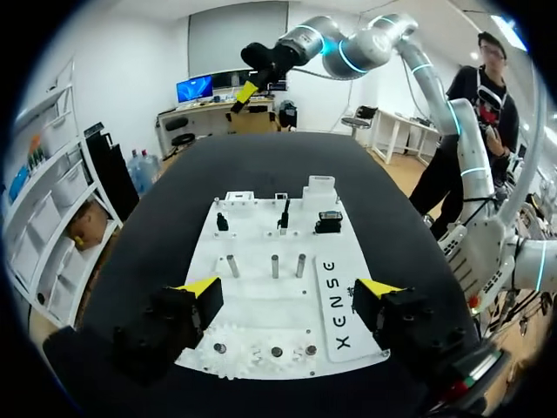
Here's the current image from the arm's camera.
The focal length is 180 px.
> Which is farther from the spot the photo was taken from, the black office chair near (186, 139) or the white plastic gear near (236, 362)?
black office chair
